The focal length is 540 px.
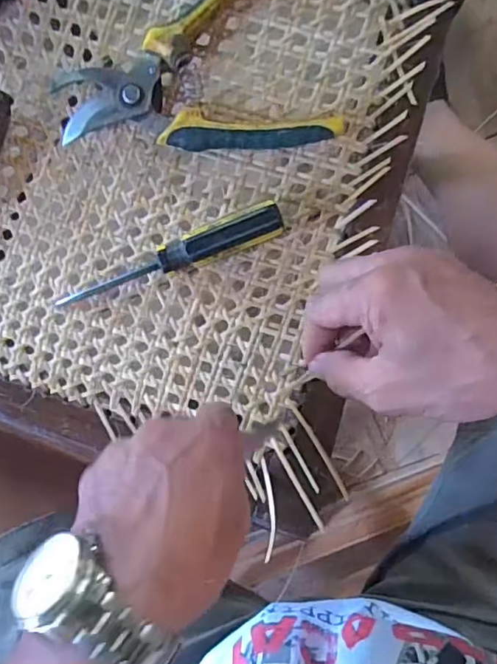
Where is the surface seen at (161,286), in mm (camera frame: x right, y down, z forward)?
(-61, -31, 379)

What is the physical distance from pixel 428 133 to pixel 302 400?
0.483 meters

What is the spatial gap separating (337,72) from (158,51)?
119 mm

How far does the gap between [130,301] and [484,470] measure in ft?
1.002

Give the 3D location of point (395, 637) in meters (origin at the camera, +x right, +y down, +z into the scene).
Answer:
(0.093, 0.192, 0.324)

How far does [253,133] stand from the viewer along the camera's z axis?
14.26 inches

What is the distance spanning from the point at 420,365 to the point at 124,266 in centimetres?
21.9

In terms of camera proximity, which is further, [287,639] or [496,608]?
[496,608]

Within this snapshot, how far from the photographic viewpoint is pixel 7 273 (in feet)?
1.276

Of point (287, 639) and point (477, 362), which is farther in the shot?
point (287, 639)

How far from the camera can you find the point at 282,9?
38.3cm

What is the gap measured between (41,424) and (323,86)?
1.000 feet

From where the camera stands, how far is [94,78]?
0.388 meters

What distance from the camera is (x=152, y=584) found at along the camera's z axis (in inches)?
8.39

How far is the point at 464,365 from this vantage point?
0.247 m

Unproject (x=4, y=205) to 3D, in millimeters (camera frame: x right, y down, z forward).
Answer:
(-174, -89, 391)

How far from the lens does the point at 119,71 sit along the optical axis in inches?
15.13

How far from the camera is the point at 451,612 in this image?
38.8 cm

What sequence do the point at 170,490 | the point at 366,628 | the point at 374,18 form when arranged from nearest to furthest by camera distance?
the point at 170,490 → the point at 366,628 → the point at 374,18

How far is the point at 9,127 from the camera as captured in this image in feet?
1.283

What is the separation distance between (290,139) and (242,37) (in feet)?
0.272

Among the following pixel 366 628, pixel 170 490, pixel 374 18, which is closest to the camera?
pixel 170 490

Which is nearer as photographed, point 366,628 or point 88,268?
point 366,628
